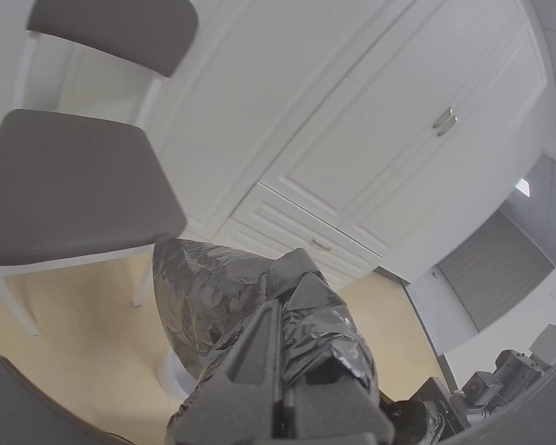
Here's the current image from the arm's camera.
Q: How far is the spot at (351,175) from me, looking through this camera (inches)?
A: Around 27.9 inches
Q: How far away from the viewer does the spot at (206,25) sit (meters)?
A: Around 0.386 meters
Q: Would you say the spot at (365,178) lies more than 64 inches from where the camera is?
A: No
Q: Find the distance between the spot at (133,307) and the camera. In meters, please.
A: Around 0.573 meters
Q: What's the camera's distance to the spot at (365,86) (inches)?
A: Around 20.1 inches
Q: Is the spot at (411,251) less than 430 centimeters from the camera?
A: Yes
